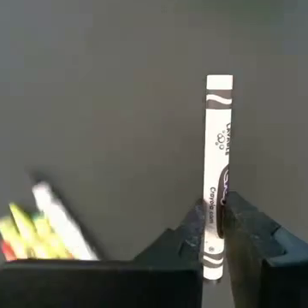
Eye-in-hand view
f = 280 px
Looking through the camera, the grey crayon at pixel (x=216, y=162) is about 9.3cm away.
